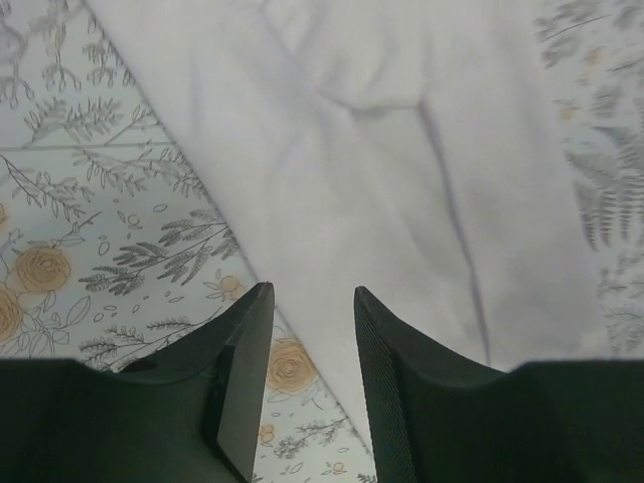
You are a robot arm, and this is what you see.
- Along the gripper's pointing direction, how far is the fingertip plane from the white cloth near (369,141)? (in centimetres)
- 12.8 cm
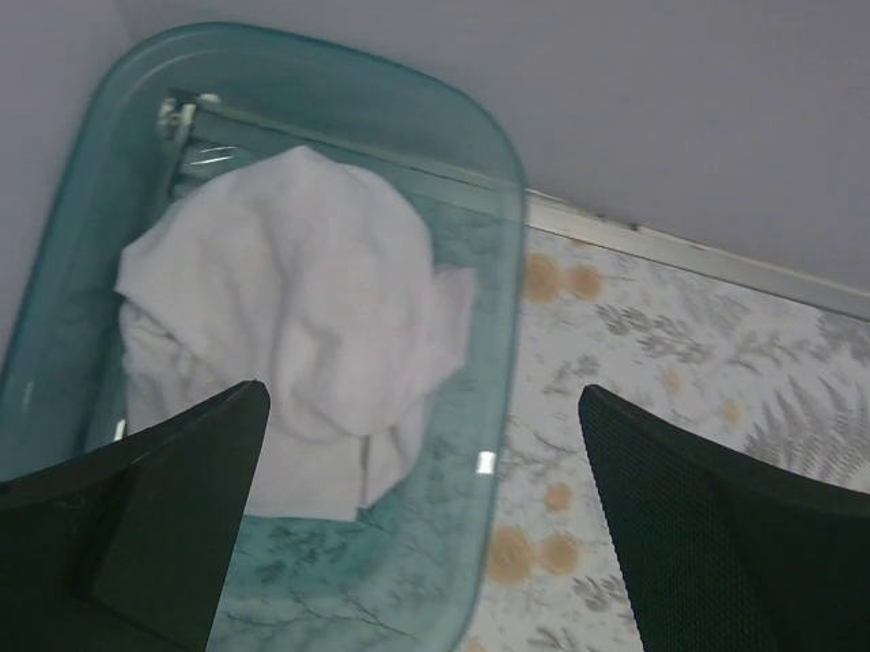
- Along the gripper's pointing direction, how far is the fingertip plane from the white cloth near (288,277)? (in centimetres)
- 15.0 cm
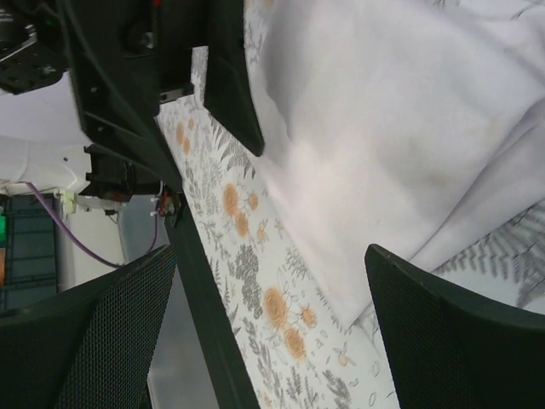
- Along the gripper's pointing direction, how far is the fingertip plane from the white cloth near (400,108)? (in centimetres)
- 9.3 cm
